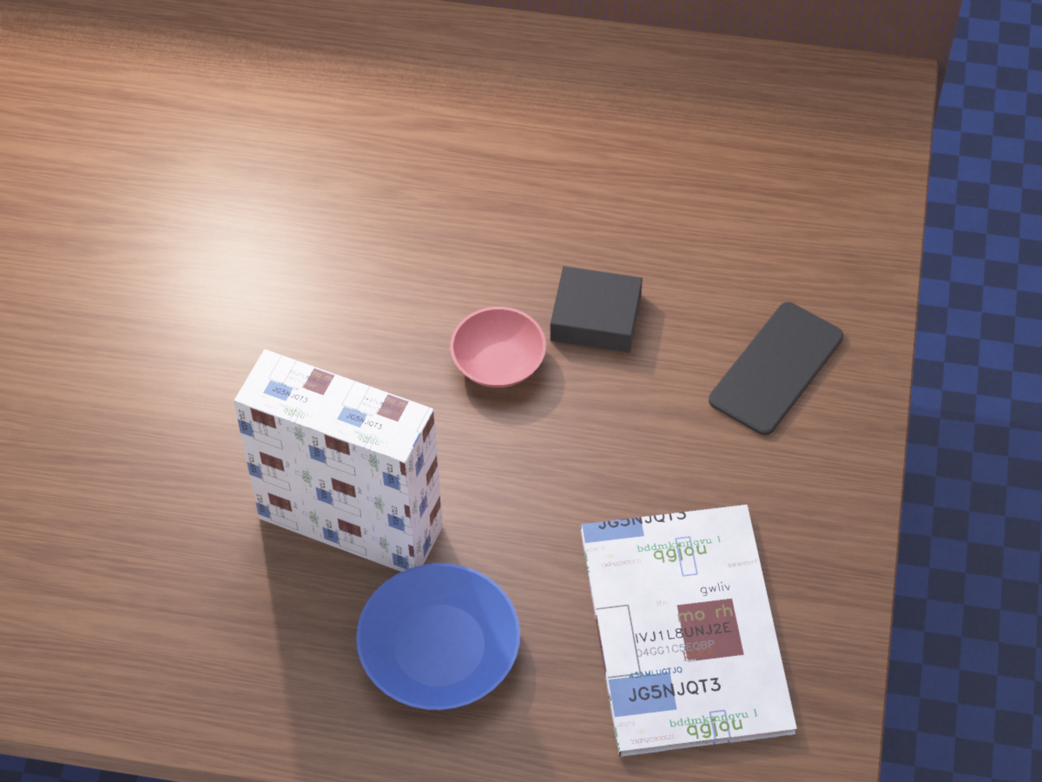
1. How much is the width of the bowl seen at x=497, y=347?
(A) 0.09 m
(B) 0.19 m
(C) 0.40 m
(D) 0.04 m
A
2. Q: distance between the bowl seen at x=497, y=347 and the phone seen at x=775, y=368?
(A) 0.27 m
(B) 0.13 m
(C) 0.06 m
A
3. the phone how wide
(A) 0.10 m
(B) 0.14 m
(C) 0.07 m
(D) 0.05 m
C
4. Verify: width of the plate seen at x=438, y=636 > 0.09 m?
(A) Yes
(B) No
A
5. Checking: how far is the box seen at x=341, y=461 from my camera right now?
(A) 1.84 m
(B) 3.63 m
(C) 7.12 m
A
6. Please compute the straight-line distance between the plate seen at x=438, y=636 and the box seen at x=341, y=461.
(A) 0.02 m
(B) 0.20 m
(C) 0.10 m
(D) 0.05 m
B
